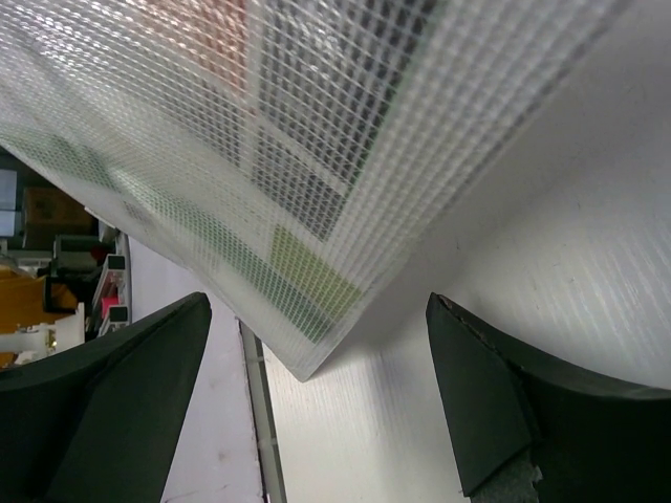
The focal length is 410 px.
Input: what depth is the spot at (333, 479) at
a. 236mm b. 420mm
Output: a. 236mm
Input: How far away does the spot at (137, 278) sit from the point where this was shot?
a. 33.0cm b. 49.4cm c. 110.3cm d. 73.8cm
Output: d. 73.8cm
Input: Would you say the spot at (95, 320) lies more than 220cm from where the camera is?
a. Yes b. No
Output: b. No
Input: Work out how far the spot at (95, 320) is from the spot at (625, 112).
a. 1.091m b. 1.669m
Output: a. 1.091m
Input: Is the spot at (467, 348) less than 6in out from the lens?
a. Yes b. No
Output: a. Yes
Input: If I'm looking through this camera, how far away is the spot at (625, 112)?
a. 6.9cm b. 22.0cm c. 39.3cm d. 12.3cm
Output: d. 12.3cm
